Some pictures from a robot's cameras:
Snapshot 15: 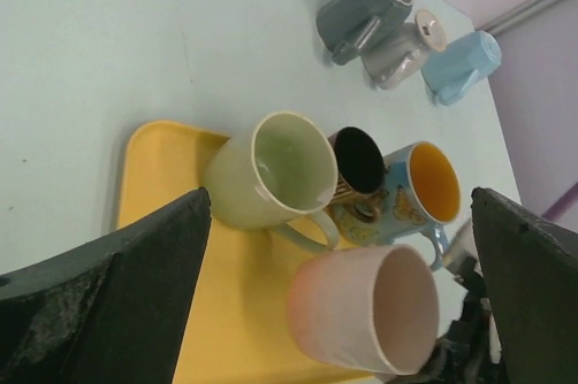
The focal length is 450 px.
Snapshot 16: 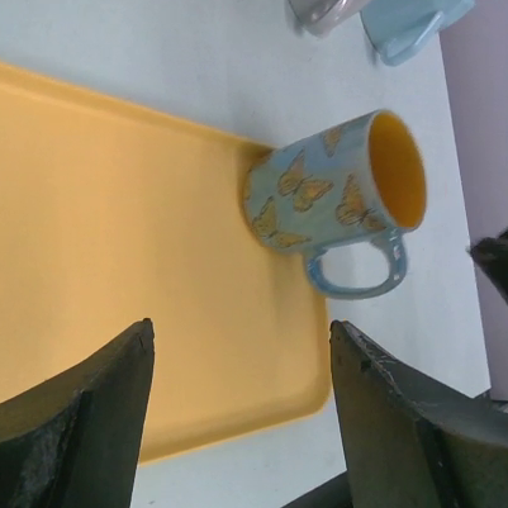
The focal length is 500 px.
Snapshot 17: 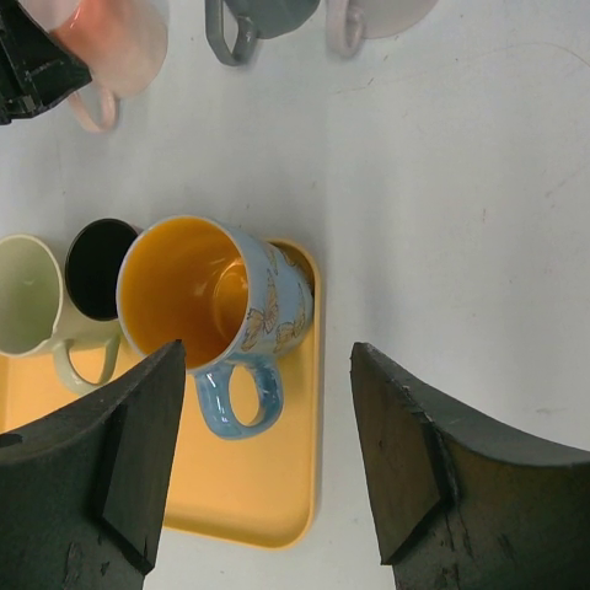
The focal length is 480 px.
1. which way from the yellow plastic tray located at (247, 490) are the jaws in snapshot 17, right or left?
Right
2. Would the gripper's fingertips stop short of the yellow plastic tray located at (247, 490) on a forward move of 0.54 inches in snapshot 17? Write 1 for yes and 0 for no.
1
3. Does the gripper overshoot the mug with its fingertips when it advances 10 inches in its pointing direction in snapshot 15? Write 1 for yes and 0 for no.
1
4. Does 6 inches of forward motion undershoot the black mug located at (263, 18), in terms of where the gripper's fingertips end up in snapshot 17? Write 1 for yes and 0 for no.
1
